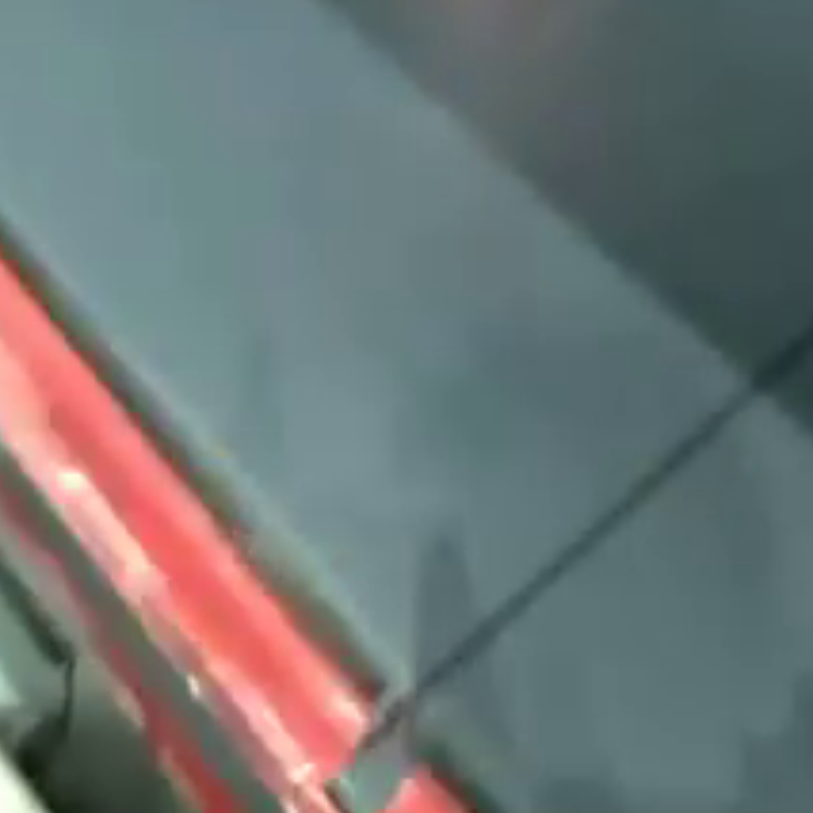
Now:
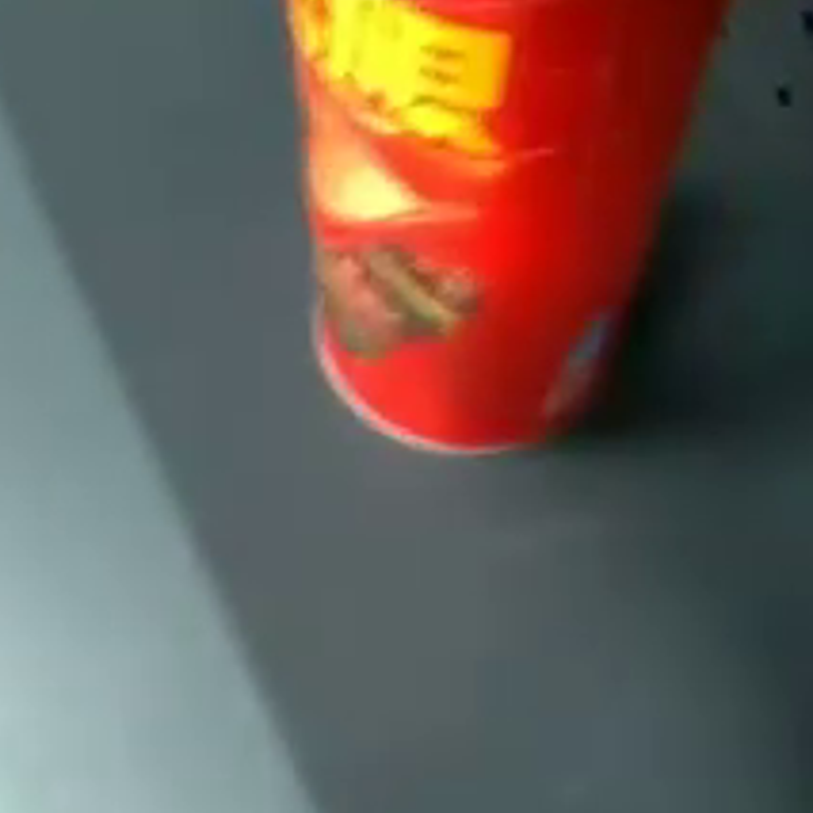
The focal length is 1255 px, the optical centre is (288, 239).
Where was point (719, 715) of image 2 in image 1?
[737, 79]
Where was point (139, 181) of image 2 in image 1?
out of view
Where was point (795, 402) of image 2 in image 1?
out of view
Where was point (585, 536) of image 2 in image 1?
[625, 5]
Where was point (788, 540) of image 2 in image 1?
out of view
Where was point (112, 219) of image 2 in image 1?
out of view
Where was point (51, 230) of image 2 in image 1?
out of view
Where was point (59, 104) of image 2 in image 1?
out of view
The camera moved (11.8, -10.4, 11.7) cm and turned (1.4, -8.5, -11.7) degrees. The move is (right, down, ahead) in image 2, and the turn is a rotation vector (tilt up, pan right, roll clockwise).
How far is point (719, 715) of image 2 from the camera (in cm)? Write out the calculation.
Same point in image 1: (737, 79)
Lens distortion: small
With the camera's turn undone = (737, 79) rotated by (-1.4, 8.5, 11.7) degrees = (980, 220)
Shift in y = 220 - 715 = -495 px
Pixels from centre = 220 - 239 = -19 px
Depth = (focal length · move down - pixels from centre · move ahead) / shift = (1255 · (-10.4) - (-19) · 11.7) / (-495) = (-13052 - (-222.3)) / (-495) = -12829.7 / (-495) = 25.9 cm
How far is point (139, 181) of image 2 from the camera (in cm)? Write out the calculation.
Same point in image 1: out of view, so can't triangulate
Estimated depth ≈ 33.9 cm
